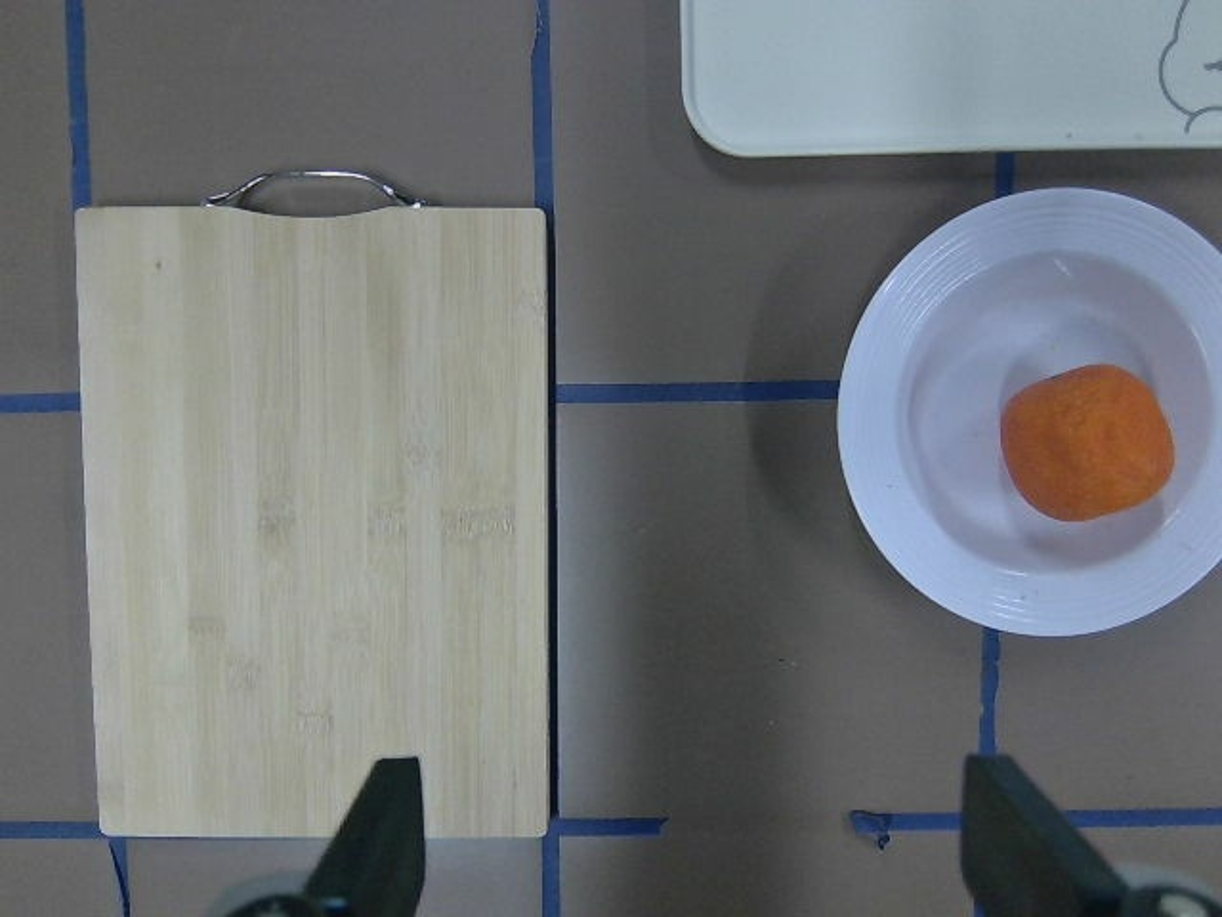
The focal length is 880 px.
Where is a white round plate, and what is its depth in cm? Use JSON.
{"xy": [1041, 285], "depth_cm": 44.6}
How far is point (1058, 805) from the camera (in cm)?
48.6
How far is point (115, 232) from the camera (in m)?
0.44
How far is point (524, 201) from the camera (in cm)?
45.7
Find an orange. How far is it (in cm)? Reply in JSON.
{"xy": [1089, 447], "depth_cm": 39.9}
